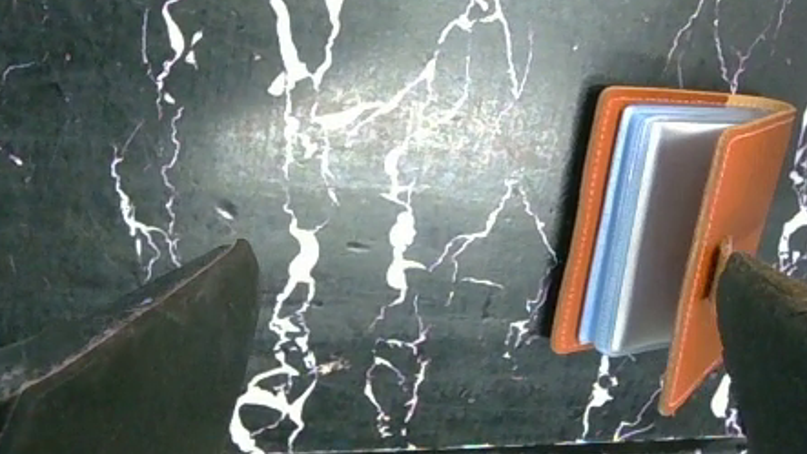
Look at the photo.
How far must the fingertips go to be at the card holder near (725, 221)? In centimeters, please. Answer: 15.2
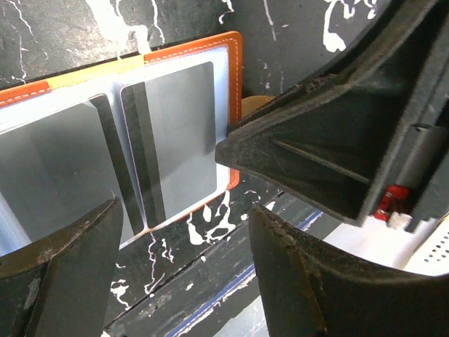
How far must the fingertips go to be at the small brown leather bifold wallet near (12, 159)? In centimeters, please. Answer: 7.7
